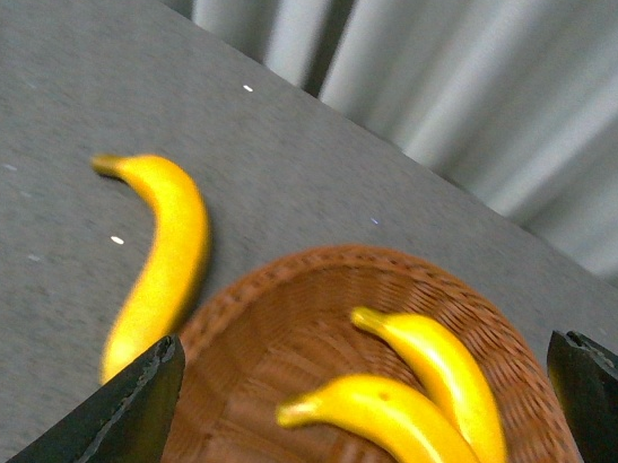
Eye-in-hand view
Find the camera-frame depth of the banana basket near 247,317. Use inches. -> Maybe 11.0 in.
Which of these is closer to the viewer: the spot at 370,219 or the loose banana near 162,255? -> The loose banana near 162,255 is closer.
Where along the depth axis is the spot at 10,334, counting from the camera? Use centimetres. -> About 28.0 cm.
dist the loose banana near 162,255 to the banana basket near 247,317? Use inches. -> About 2.9 in apart.
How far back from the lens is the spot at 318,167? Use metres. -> Roughly 0.450 m.
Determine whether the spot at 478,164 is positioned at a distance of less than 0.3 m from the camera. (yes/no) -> no
